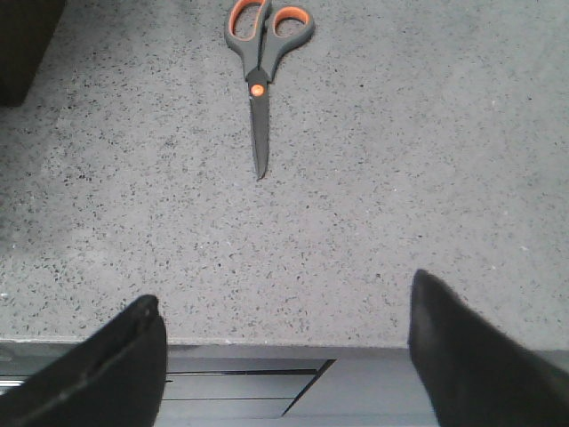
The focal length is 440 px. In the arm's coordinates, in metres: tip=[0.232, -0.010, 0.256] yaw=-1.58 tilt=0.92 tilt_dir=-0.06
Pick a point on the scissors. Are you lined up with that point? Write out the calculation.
Scissors: pixel (260, 55)
Going straight down, the gripper lands at: (276, 406)
Gap right in the image ≈ -0.013 m
Gap up in the image ≈ 0.271 m
Image right, in the arm's axes = (cos(yaw), sin(yaw)) = (cos(-1.58), sin(-1.58)) = (-0.009, -1.000)
Image up, in the arm's axes = (-sin(yaw), cos(yaw)) = (1.000, -0.009)
Move = gap right × image right + gap up × image up = -0.013 × (-0.009, -1.000) + 0.271 × (1.000, -0.009) = (0.271, 0.011) m
New position = tip + move = (0.232, -0.010) + (0.271, 0.011) = (0.503, 0.001) m
Length of the move = √(0.271² + 0.011²) = 0.271 m
Lined up (within 0.02 m)? 0.271 ≥ 0.02, so no
